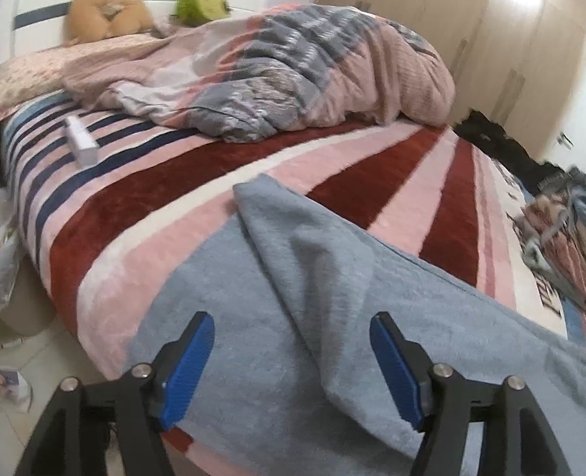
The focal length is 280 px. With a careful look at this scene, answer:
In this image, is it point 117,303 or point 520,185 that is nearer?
point 117,303

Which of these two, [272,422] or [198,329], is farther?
[272,422]

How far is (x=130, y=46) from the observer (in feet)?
1.31

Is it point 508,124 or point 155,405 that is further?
point 508,124

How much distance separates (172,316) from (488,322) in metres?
0.27

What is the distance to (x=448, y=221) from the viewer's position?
32.7 centimetres

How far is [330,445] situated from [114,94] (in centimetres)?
53.6

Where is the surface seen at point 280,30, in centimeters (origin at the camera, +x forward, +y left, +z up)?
(37.8, 2.1, 36.3)

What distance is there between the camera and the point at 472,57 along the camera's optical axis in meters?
1.30

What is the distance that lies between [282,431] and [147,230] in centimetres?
18.2

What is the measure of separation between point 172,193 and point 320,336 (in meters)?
0.19

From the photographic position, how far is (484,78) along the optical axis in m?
1.33

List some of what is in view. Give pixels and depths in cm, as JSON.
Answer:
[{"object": "heaped quilt", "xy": [295, 68], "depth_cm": 38.5}, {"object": "white box", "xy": [81, 142], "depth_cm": 25.0}]

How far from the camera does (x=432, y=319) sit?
0.19 meters

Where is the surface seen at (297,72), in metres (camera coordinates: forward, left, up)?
(0.388, -0.007, 0.271)

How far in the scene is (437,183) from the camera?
1.410 feet

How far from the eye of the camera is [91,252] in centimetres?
18.8

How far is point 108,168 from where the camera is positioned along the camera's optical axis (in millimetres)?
258
